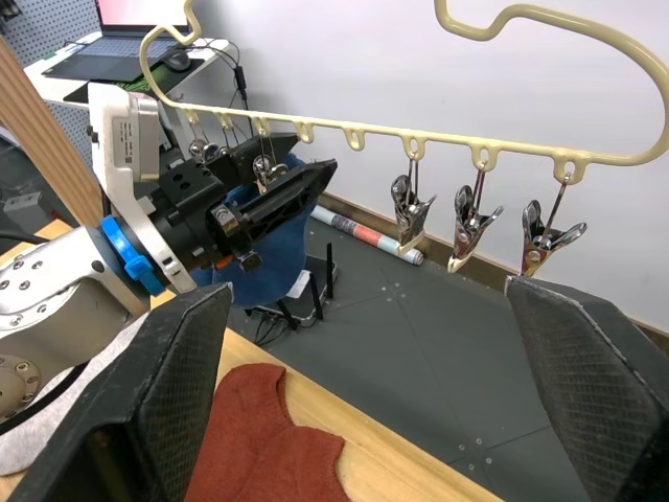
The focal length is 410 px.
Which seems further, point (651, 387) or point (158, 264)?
point (158, 264)

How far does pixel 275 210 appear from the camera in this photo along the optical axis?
24.0 centimetres

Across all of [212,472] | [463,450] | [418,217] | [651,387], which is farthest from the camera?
[463,450]

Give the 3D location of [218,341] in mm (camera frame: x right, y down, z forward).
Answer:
(-26, 21, 94)

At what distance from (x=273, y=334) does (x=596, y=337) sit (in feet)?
3.795

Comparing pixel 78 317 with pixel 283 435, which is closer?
pixel 78 317

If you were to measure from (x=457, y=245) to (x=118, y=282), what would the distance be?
0.178m

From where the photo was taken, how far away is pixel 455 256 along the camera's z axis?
23.6cm

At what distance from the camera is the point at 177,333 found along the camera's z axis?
0.073 meters

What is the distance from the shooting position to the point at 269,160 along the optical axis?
10.49 inches

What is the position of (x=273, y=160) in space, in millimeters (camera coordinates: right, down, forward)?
(-40, -57, 268)

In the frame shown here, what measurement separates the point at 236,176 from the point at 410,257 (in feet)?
3.539

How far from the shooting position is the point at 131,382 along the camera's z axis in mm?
63

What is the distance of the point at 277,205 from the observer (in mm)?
234

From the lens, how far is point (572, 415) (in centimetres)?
7.7

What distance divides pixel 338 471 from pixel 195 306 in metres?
0.310

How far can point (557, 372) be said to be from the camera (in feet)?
0.268

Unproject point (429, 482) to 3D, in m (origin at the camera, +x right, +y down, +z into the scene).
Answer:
(0.075, 0.186, 0.327)

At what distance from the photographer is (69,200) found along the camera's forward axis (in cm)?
51.3

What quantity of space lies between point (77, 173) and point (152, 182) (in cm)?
36.2

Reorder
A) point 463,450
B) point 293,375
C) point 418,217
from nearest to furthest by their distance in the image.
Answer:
point 418,217 → point 293,375 → point 463,450

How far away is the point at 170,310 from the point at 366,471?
0.314m
